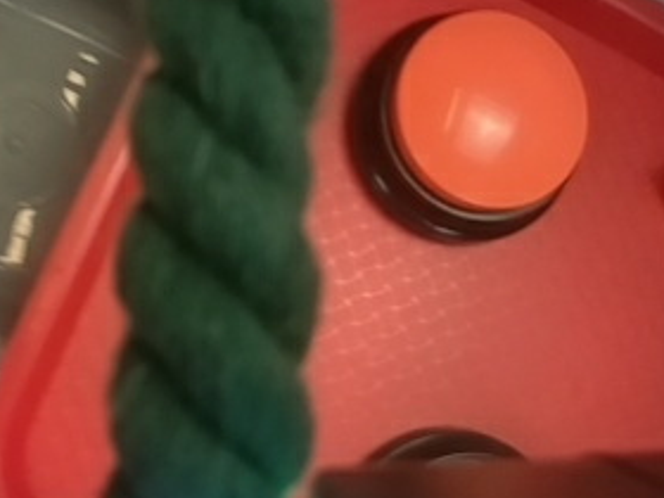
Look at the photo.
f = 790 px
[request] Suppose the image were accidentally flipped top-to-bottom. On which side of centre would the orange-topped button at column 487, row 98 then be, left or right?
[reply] right
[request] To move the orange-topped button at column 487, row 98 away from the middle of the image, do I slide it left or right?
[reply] right
